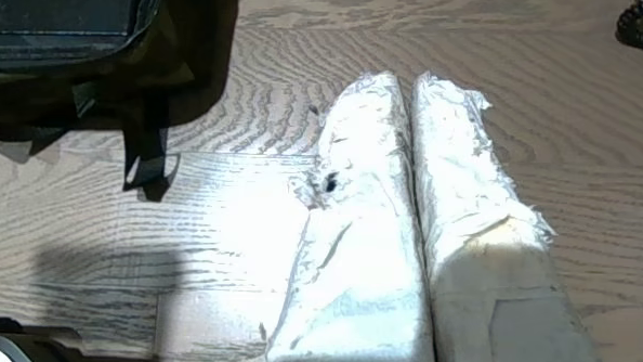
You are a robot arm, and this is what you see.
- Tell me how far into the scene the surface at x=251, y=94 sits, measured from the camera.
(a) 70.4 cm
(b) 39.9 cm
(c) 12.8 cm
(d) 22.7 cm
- a
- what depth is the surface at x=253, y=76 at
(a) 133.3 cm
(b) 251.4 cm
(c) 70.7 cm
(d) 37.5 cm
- c
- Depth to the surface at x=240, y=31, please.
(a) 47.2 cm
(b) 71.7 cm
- b
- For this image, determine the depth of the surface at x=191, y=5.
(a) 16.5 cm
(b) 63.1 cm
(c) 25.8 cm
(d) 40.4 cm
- b
